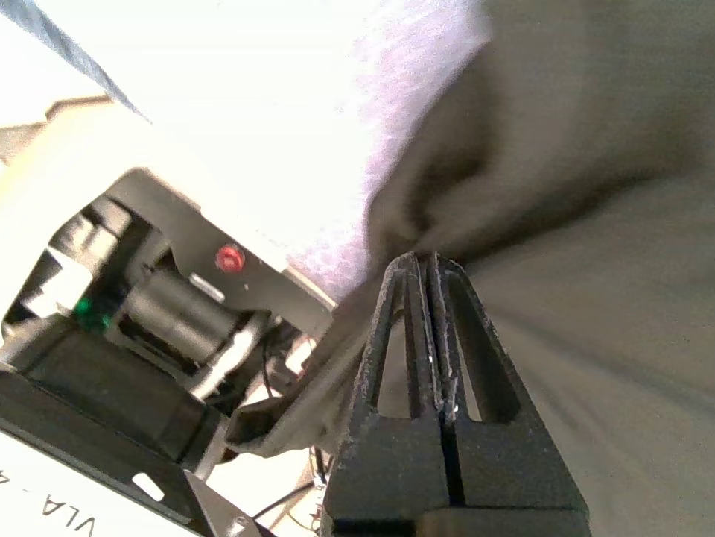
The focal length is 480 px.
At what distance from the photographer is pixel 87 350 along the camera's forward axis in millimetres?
397

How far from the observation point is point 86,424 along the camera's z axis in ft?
1.055

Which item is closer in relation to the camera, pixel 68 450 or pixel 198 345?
pixel 68 450

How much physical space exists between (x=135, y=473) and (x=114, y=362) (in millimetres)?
125

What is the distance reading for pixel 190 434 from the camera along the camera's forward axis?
0.399 metres

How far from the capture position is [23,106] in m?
0.536

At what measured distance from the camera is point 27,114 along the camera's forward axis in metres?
0.539

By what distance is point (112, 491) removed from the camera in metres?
0.296

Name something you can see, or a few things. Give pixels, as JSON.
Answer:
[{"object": "T-shirt", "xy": [649, 297]}]

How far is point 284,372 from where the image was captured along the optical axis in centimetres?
70.7

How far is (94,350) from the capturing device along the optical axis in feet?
1.321

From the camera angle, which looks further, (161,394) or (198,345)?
(198,345)

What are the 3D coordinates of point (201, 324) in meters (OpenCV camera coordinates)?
(-0.202, 0.072, 0.631)

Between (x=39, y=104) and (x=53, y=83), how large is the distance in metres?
0.029

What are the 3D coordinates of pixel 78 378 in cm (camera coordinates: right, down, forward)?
(-21.2, 8.3, 37.1)

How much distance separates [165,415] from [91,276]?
310mm

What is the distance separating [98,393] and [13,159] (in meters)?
0.336

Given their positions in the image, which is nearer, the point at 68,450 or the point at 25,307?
the point at 68,450
